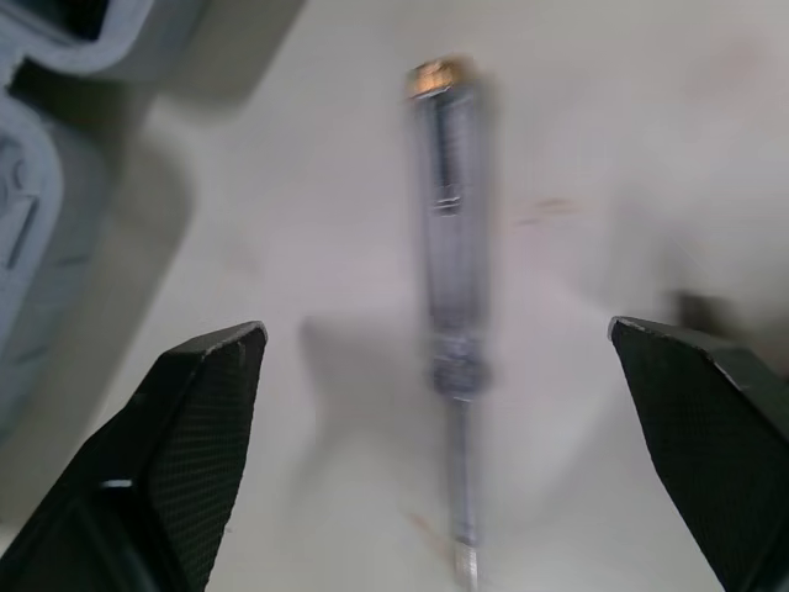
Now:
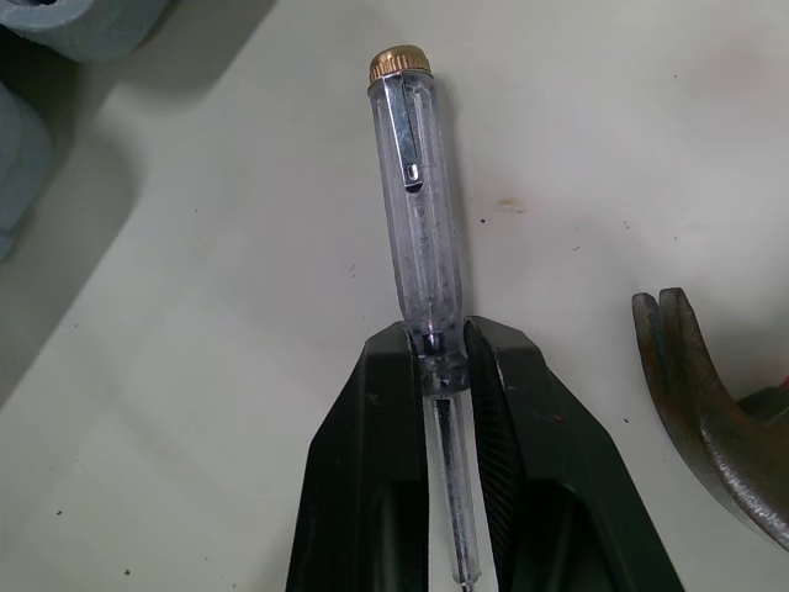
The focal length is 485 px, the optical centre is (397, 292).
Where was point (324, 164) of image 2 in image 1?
[368, 171]
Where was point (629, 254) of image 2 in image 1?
[663, 252]
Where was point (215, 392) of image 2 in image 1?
[280, 379]
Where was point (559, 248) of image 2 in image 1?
[595, 247]
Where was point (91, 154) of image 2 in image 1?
[143, 170]
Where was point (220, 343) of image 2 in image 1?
[281, 338]
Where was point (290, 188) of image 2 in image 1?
[335, 195]
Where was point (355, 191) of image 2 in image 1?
[399, 197]
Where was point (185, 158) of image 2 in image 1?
[232, 169]
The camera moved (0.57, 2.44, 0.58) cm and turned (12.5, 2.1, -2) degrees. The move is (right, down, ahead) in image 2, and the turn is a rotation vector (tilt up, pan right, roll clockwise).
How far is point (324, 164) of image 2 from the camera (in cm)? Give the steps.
In image 1: (368, 171)
Lens distortion: small
Corrected for the turn = (368, 171) rotated by (-12.5, -2.1, 2) degrees = (353, 278)
Shift in y = 278 - 164 = 114 px
Pixels from centre = 278 - 292 = -14 px
Depth = (focal length * move down - pixels from centre * move ahead) / shift = (485 * 2.44 - (-14) * 0.58) / 114 = (1183.4 - (-8.12)) / 114 = 1191.52 / 114 = 10.5 cm
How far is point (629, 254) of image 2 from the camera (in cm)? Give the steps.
In image 1: (663, 252)
Lens distortion: small
Corrected for the turn = (663, 252) rotated by (-12.5, -2.1, 2) degrees = (642, 367)
Shift in y = 367 - 254 = 113 px
Pixels from centre = 367 - 292 = 75 px
Depth = (focal length * move down - pixels from centre * move ahead) / shift = (485 * 2.44 - 75 * 0.58) / 113 = (1183.4 - 43.5) / 113 = 1139.9 / 113 = 10.1 cm
